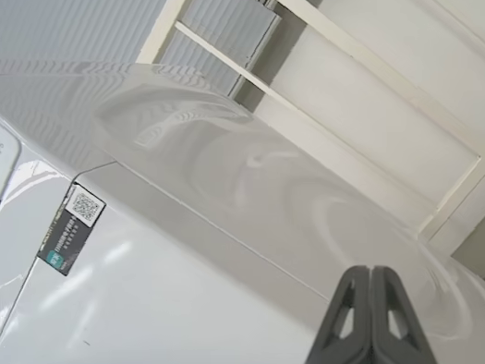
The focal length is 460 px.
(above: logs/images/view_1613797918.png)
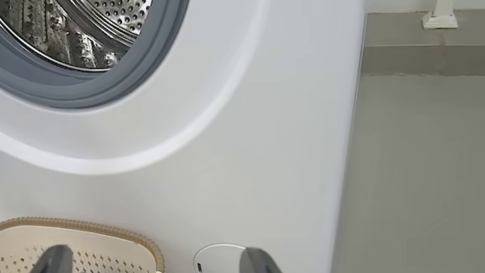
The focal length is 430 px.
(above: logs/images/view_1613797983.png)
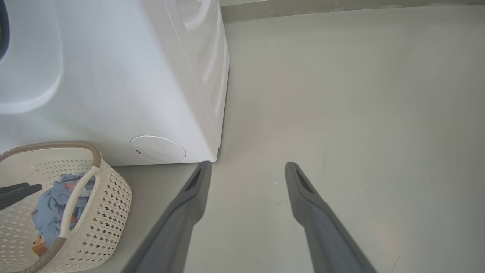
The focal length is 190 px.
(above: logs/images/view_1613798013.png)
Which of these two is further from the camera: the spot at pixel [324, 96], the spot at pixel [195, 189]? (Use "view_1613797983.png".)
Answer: the spot at pixel [195, 189]
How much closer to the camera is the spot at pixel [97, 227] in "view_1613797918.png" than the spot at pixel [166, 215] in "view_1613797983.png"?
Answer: 16.7 cm
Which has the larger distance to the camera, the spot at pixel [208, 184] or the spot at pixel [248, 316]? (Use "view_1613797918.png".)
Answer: the spot at pixel [208, 184]
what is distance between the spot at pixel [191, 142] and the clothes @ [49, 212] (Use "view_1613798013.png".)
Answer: approx. 27.4 cm
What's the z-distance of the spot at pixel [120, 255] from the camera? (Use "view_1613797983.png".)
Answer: approx. 51.1 cm
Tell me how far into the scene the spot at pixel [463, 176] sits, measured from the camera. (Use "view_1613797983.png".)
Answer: approx. 76.3 cm
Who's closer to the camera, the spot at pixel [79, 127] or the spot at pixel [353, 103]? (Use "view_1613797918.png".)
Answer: the spot at pixel [79, 127]
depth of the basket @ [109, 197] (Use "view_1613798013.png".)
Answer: approx. 32.1 cm
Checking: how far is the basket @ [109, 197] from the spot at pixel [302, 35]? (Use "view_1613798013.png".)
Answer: approx. 74.9 cm
